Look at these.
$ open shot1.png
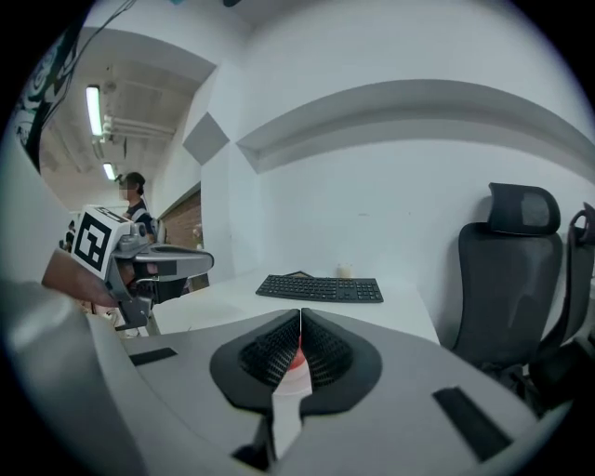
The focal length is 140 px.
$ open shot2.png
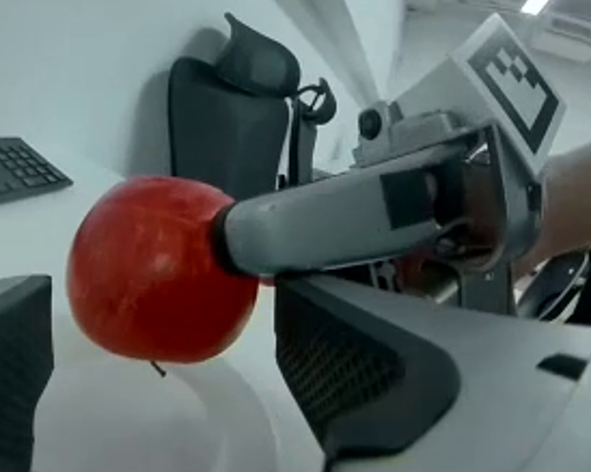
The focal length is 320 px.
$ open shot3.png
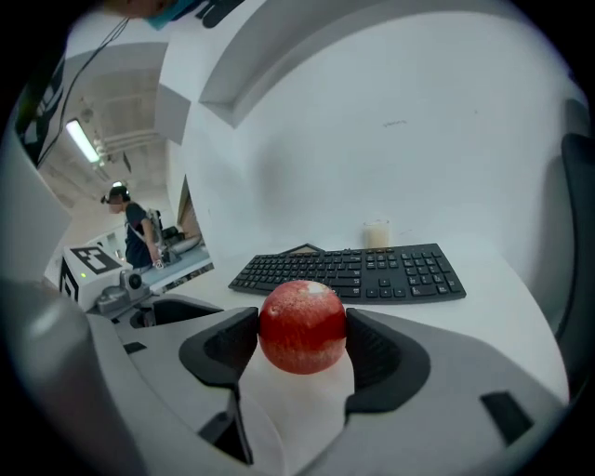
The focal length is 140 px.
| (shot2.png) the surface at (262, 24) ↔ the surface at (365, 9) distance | 40.0 inches |
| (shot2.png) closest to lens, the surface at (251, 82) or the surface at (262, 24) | The surface at (251, 82) |
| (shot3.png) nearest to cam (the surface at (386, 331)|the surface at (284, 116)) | The surface at (386, 331) |
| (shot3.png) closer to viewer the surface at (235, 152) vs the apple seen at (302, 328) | The apple seen at (302, 328) |
